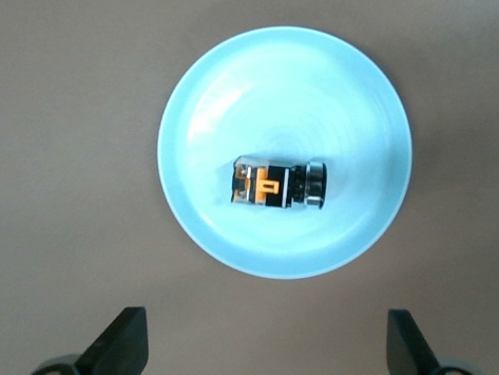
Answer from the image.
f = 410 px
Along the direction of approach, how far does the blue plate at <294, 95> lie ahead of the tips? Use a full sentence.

The approach depth from the fingertips to the blue plate at <294, 95> is about 0.151 m.

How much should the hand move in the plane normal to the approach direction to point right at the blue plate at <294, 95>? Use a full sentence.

It's 0.012 m to the right and 0.110 m up in the gripper's frame.

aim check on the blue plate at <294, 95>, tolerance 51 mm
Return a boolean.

false

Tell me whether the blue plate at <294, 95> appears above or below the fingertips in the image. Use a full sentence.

In the image, the blue plate at <294, 95> is above the fingertips.

